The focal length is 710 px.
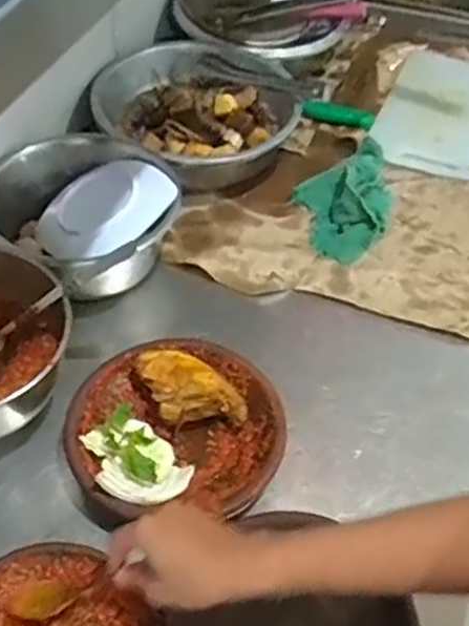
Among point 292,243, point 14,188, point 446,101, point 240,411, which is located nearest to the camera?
point 240,411

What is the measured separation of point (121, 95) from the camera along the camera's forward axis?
100.9cm

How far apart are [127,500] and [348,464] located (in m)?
0.222

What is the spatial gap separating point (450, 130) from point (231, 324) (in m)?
0.511

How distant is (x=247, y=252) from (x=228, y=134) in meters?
0.180

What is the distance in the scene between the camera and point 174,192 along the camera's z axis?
80.3 cm

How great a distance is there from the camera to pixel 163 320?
32.66 inches

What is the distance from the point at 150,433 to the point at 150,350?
0.096m

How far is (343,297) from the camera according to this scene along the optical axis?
0.841m

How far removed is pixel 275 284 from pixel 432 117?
1.490 feet

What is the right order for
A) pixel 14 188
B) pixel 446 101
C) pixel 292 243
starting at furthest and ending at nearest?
pixel 446 101 > pixel 292 243 > pixel 14 188

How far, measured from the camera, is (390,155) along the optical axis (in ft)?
3.382

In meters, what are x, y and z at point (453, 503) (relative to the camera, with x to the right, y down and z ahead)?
(0.143, 0.124, 0.448)

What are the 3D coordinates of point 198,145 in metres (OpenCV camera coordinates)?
(-0.044, -0.207, 0.924)

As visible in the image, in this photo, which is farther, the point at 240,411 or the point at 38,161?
the point at 38,161

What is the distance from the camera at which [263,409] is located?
685mm

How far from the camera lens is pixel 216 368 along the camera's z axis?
72.3 centimetres

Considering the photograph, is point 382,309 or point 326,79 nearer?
point 382,309

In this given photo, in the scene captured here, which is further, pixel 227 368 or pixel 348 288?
pixel 348 288

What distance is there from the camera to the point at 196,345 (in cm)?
72.0

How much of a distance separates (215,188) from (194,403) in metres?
0.391

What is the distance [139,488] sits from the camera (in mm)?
613

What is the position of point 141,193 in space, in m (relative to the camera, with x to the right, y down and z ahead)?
(-0.101, -0.127, 0.796)
